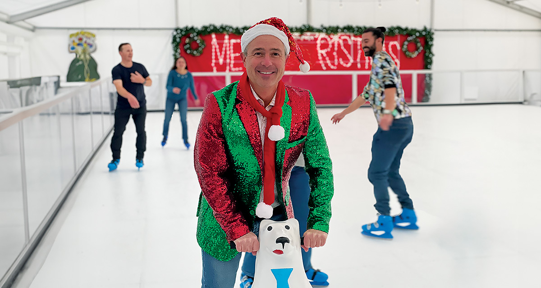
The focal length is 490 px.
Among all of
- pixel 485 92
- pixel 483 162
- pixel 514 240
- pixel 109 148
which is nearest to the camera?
pixel 514 240

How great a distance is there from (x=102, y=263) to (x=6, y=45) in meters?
11.2

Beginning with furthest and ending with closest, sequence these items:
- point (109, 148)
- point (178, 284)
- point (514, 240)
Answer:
point (109, 148) → point (514, 240) → point (178, 284)

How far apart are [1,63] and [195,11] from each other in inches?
209

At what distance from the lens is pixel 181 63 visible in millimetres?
7102

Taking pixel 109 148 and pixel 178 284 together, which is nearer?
pixel 178 284

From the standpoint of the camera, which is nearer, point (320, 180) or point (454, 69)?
point (320, 180)

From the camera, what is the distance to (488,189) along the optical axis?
427 cm

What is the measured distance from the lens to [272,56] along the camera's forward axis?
4.53ft

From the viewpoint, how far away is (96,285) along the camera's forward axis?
246cm

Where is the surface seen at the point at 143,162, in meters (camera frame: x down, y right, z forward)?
(0.21, -1.47, 5.69)

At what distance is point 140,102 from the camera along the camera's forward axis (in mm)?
5469

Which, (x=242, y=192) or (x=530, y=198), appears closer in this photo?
(x=242, y=192)

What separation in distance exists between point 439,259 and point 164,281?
1507mm

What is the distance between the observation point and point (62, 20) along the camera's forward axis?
1366 cm

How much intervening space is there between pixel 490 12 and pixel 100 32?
12280 mm

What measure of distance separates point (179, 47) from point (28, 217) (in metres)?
11.9

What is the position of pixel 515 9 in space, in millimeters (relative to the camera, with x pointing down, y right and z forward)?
(-4447, 8069, 16219)

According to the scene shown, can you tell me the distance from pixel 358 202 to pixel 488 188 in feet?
4.11

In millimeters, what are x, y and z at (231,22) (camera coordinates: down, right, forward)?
(-3612, -1175, 14641)

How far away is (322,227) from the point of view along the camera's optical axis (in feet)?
4.65

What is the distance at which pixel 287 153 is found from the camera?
1.44 metres

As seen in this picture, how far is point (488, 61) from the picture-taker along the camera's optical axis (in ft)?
53.4
